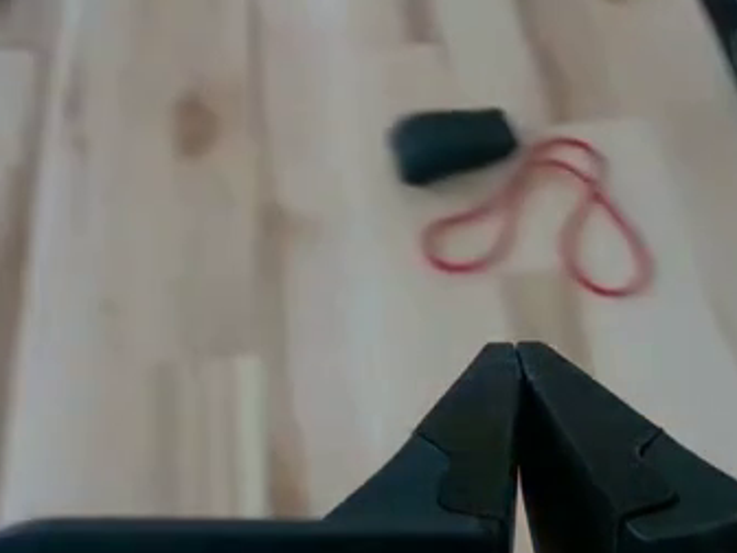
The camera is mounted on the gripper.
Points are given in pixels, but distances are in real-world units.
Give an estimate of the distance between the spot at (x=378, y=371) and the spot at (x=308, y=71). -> My estimate is 14.9 centimetres.
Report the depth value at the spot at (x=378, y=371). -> I'd estimate 26.5 centimetres.
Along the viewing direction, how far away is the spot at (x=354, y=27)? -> Depth: 34.2 centimetres.
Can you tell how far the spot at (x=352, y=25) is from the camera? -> That's 34.2 centimetres.
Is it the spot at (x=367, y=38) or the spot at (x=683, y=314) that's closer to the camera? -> That would be the spot at (x=683, y=314).
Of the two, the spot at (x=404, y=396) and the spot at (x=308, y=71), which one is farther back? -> The spot at (x=308, y=71), I'd say.
